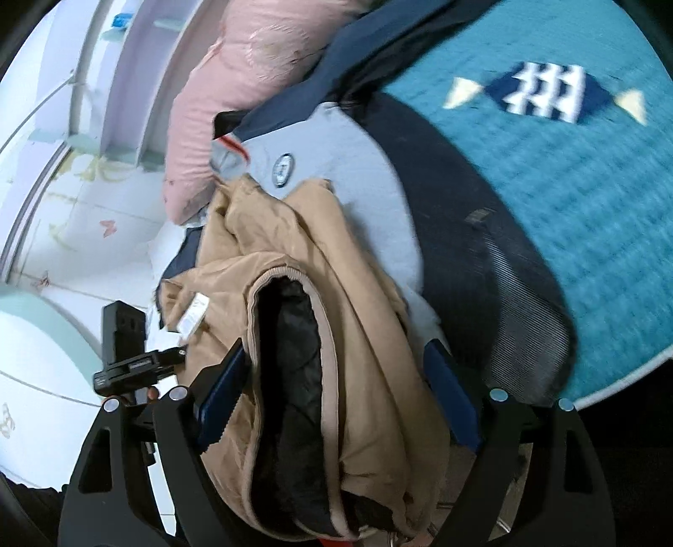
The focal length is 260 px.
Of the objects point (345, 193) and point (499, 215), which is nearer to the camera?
point (499, 215)

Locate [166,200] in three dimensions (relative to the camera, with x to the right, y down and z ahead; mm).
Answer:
(-481, -210, 607)

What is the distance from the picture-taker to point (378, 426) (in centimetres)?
9.7

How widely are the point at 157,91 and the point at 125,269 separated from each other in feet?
2.374

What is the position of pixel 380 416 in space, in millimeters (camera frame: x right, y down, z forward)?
(20, 61, 99)

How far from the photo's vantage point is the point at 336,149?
0.252m

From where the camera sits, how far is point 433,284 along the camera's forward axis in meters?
0.148

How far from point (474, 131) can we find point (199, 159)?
1.828 ft

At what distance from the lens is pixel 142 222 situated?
2.948ft

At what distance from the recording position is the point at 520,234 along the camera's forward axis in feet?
0.377

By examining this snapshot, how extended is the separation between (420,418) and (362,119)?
261 millimetres

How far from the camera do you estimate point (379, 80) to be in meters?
0.223

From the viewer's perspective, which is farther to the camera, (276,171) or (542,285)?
(276,171)

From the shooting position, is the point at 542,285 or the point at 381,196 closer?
the point at 542,285

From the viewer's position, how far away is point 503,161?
133 mm

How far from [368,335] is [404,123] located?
7.04 inches

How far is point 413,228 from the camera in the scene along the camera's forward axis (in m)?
0.168

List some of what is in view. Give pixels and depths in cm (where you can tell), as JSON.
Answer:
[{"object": "teal quilted cover", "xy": [568, 203]}, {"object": "pink pillow", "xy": [248, 72], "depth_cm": 34.7}, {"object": "white care label", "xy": [193, 317]}]
